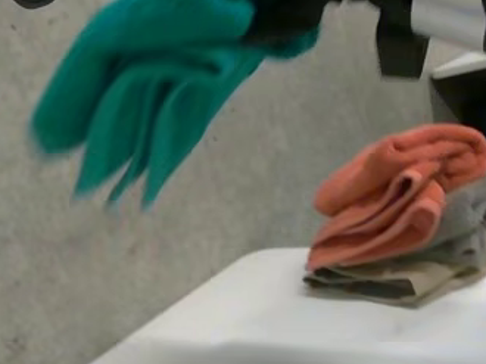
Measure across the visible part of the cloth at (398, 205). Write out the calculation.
True size ≈ 12.2 cm
Edge pixels: (379, 142), (412, 249)
Size in pixels = √((412 - 379)² + (249 - 142)²) = 112 px
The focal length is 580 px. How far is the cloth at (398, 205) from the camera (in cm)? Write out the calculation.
Depth = focal length × true size / size in pixels = 580 × 12.2 / 112 = 63.2 cm
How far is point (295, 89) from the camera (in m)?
1.21
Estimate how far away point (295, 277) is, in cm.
82.5
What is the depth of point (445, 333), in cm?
56.9
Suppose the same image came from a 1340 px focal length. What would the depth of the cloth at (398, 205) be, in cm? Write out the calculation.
Depth = focal length × true size / size in pixels = 1340 × 12.2 / 112 = 146.0 cm
